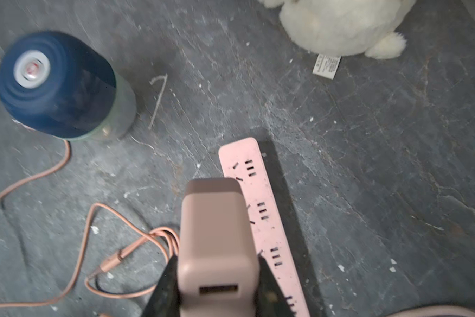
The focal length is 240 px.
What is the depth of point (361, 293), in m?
0.248
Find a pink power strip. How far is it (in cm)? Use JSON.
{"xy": [265, 213], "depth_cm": 24.2}
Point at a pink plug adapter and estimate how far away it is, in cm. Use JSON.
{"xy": [216, 235], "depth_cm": 7.9}
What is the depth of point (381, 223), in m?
0.257
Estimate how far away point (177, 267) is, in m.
0.074
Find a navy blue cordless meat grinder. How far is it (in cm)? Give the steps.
Pixel: (57, 85)
Edges: (52, 135), (83, 42)
Size in pixels = √((83 − 52)² + (135 − 42)²) = 98 px
Actual size ≈ 8.2 cm
Distance = focal length × actual size / size in pixels = 240 × 8.2 / 98 = 20.1 cm
